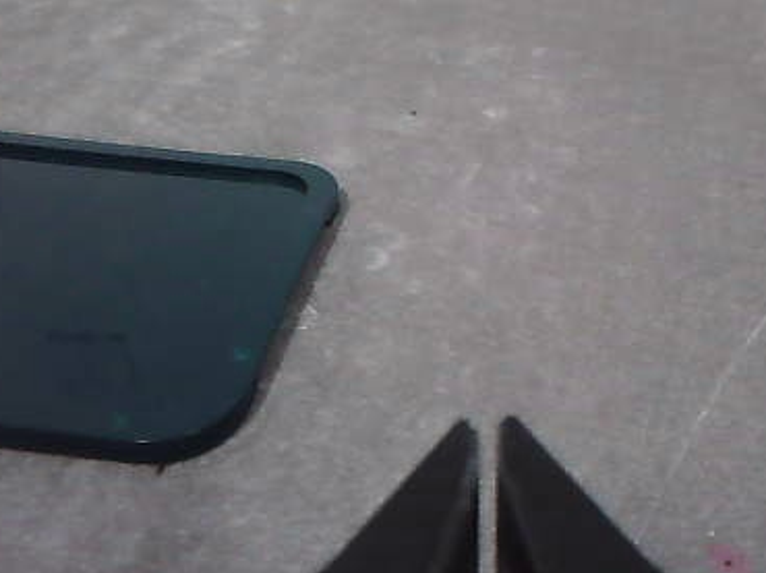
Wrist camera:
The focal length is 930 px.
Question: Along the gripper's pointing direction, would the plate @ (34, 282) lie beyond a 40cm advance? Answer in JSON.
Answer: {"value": false}

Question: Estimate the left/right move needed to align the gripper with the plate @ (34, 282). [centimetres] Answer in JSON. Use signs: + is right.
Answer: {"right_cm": -15.6}

